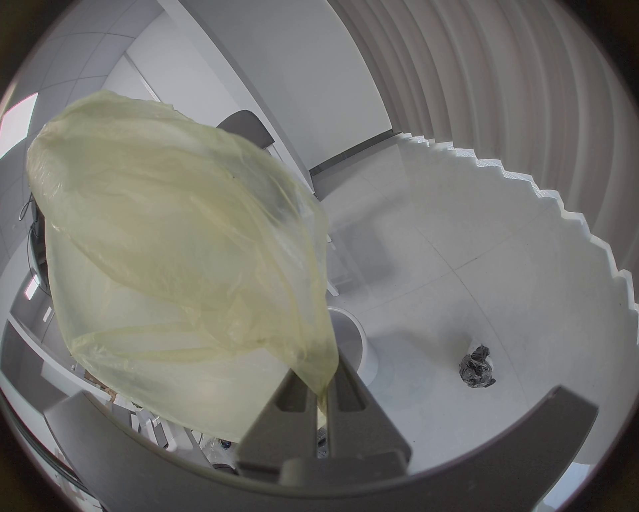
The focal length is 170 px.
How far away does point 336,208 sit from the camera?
123.2cm

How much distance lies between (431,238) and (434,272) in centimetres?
17.8

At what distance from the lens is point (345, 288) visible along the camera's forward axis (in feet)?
2.47

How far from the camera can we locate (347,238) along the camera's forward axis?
958 millimetres

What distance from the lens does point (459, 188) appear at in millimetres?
754

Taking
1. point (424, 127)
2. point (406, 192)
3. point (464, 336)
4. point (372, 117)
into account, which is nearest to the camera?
point (464, 336)

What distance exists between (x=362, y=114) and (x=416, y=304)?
6.549ft

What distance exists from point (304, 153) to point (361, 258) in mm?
1553

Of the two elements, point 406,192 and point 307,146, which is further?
point 307,146

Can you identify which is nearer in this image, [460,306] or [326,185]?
[460,306]

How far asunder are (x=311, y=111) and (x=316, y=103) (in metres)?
0.10

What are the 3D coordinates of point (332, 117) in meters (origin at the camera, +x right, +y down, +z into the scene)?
(0.137, -1.491, 1.538)

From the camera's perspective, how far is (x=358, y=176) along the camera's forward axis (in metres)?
1.41

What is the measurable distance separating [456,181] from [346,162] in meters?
1.27

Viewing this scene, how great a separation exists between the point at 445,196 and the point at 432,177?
0.23 meters

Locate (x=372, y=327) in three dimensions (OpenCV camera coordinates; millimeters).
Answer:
(192, 254, 581)

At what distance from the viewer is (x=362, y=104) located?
146.5 centimetres

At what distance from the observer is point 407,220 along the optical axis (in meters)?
0.81

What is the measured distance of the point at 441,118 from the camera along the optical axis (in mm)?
907

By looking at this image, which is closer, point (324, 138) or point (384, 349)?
point (384, 349)

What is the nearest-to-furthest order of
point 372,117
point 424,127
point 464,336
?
1. point 464,336
2. point 424,127
3. point 372,117

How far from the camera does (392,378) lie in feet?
1.43

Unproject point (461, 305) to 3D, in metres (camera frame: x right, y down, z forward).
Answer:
(0.469, 0.160, 0.457)
